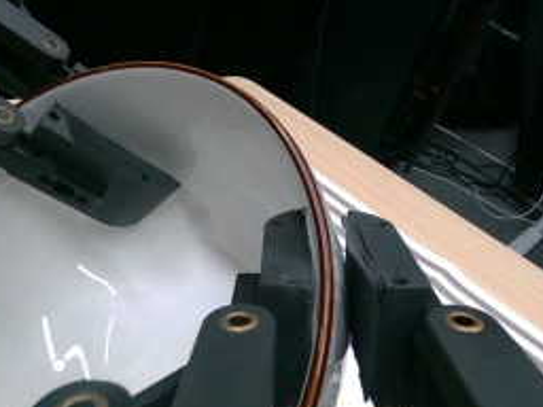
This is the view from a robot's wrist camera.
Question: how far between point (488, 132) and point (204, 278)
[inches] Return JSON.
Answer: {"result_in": 92.0}

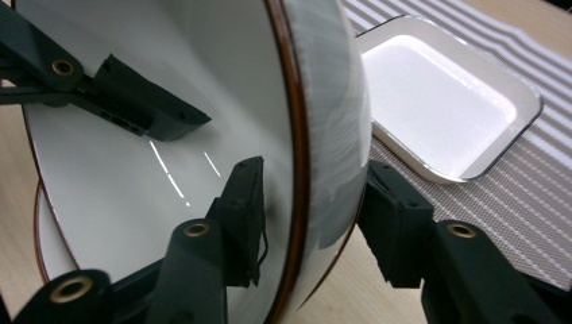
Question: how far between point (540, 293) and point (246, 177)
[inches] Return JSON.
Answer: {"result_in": 2.9}

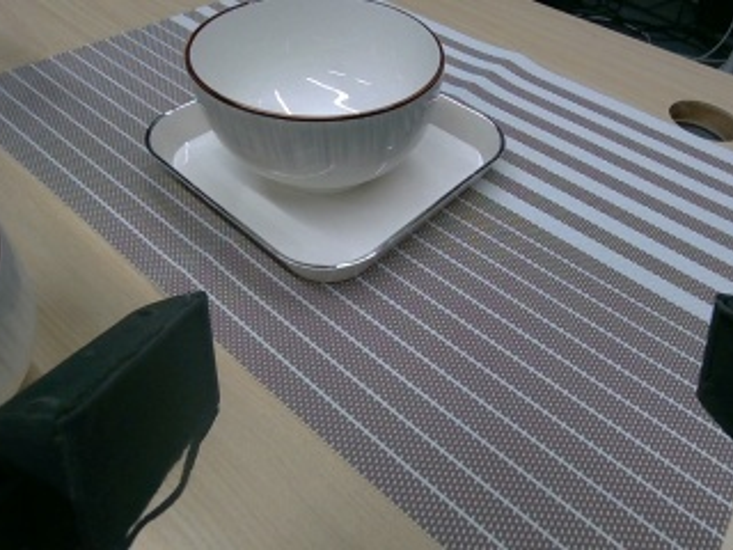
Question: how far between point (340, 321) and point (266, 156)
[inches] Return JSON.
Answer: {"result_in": 3.1}

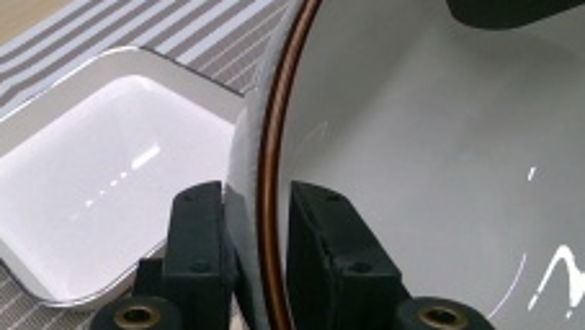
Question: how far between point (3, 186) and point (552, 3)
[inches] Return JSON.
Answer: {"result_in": 11.4}

